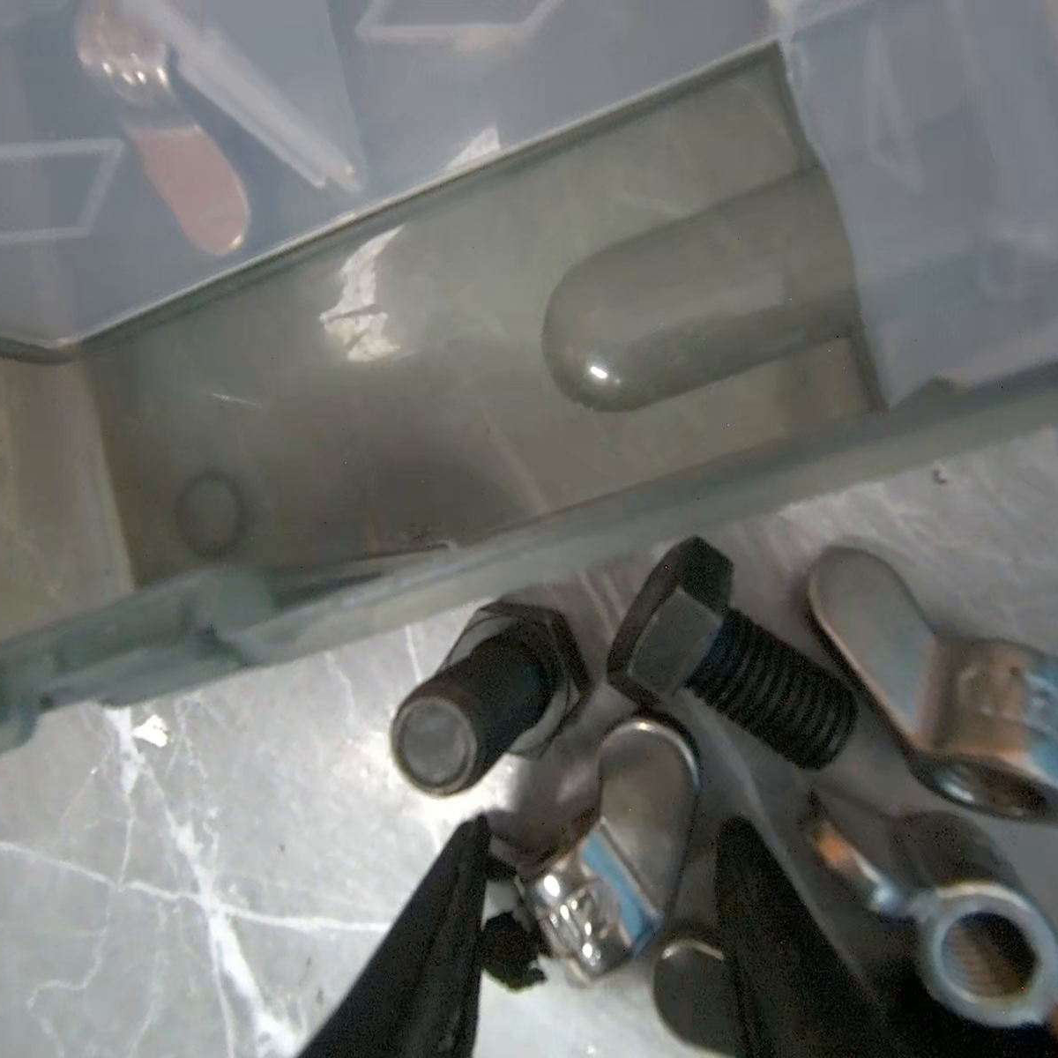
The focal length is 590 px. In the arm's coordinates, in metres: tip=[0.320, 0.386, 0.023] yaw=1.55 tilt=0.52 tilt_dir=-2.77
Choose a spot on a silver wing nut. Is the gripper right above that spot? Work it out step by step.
Silver wing nut: at (620, 861)
Where the gripper would land: (597, 851)
Gap right in the picture ≈ 0.005 m
Gap up in the picture ≈ 0.002 m
Picture right, in the arm's axes = (cos(yaw), sin(yaw)) = (cos(1.55), sin(1.55)) = (0.021, 1.000)
Picture up, in the arm's axes = (-sin(yaw), cos(yaw)) = (-1.000, 0.021)
Move = gap right × picture right + gap up × picture up = 0.005 × (0.021, 1.000) + 0.002 × (-1.000, 0.021) = (-0.002, 0.005) m
New position = tip + move = (0.320, 0.386) + (-0.002, 0.005) = (0.318, 0.391) m
Length of the move = √((-0.002)² + 0.005²) = 0.005 m
Lined up (within 0.02 m)? 0.005 < 0.02, so yes
